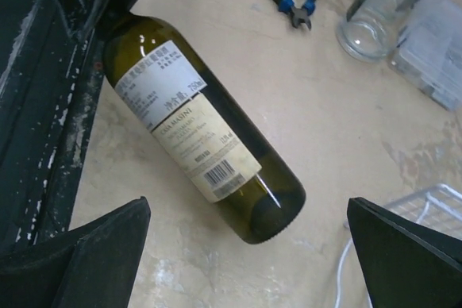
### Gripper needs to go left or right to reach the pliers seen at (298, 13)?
right

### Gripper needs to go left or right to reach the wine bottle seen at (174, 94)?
left

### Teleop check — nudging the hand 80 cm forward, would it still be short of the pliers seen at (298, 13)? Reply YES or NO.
NO

